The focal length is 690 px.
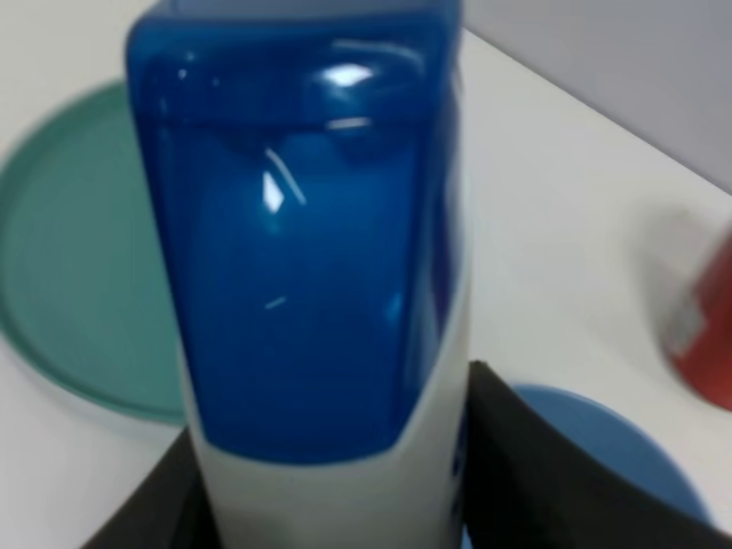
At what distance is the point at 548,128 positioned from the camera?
1.380ft

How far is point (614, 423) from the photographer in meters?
0.290

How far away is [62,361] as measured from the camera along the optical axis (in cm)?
29.0

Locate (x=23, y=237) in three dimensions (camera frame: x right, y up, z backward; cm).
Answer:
(-16.1, 2.0, -33.0)

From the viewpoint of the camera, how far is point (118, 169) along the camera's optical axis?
36.3 centimetres

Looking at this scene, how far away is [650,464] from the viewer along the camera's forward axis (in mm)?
280

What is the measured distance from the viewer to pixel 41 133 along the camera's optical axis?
0.372 metres

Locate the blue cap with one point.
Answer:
(302,251)

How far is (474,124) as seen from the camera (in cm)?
41.8

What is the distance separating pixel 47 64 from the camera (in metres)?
0.416

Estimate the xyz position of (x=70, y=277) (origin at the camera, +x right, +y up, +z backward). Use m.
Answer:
(-0.134, 0.001, -0.317)
